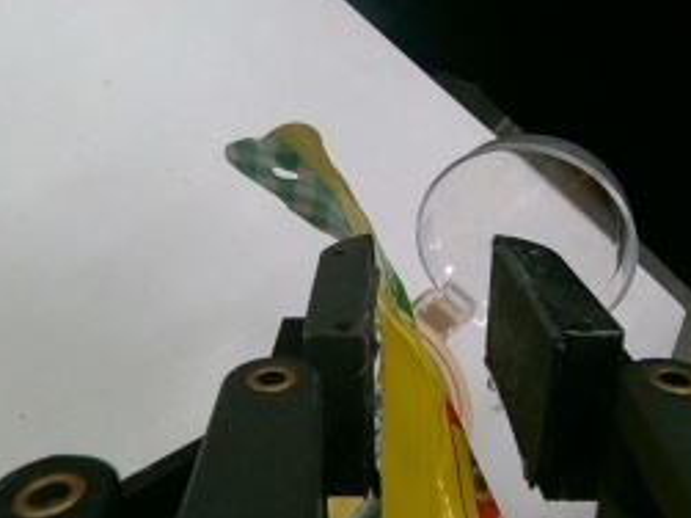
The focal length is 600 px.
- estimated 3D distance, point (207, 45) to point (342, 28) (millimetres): 117
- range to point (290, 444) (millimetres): 64
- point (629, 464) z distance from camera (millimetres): 72
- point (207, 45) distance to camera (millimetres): 406
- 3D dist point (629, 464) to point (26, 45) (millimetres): 383
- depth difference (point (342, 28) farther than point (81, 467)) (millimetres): 408
